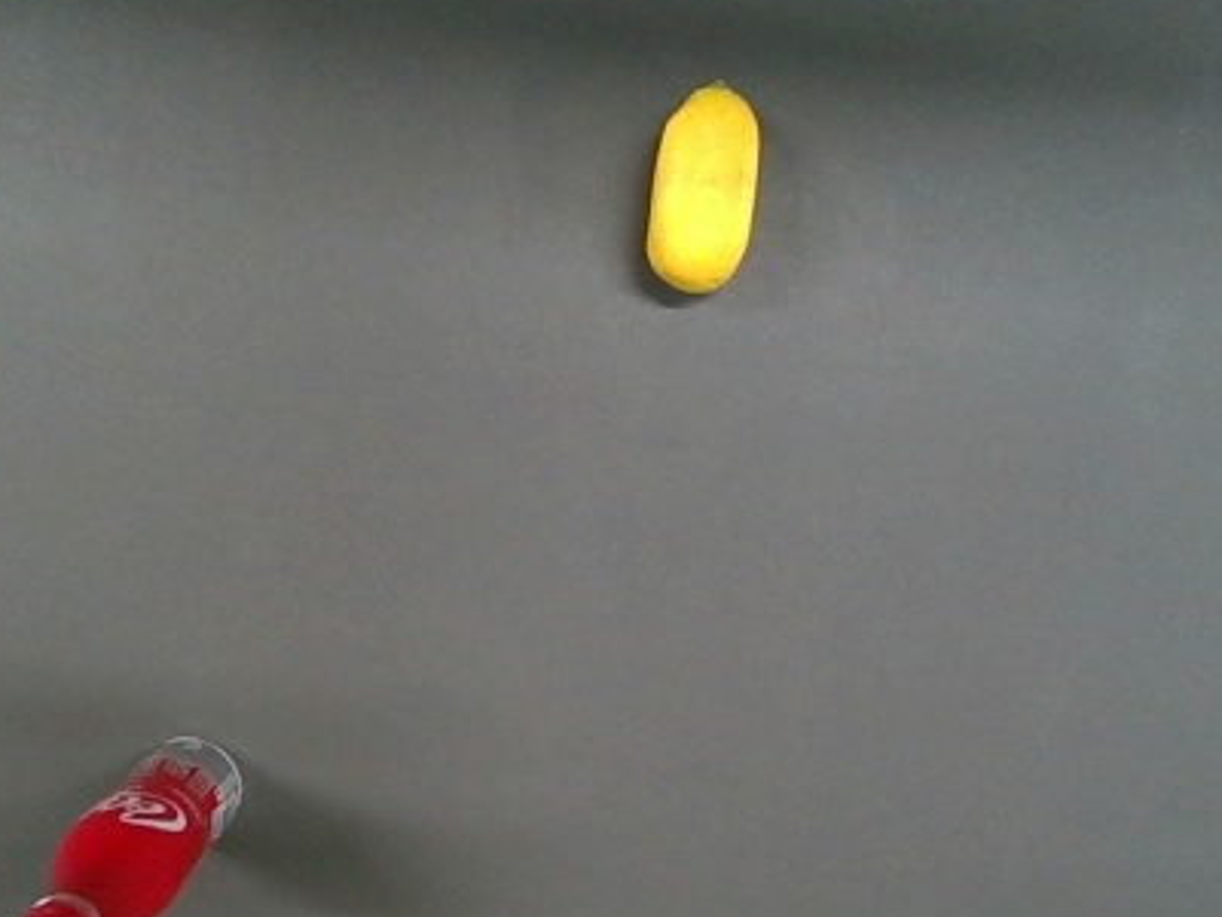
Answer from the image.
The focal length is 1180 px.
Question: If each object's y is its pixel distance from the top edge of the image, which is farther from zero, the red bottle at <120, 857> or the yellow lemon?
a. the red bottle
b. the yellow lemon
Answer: a

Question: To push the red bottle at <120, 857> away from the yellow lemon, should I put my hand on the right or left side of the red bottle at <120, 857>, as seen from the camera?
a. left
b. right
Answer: b

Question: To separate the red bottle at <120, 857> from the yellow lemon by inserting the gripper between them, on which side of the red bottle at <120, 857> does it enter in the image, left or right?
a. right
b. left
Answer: a

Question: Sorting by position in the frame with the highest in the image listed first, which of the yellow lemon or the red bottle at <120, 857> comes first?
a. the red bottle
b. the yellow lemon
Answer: b

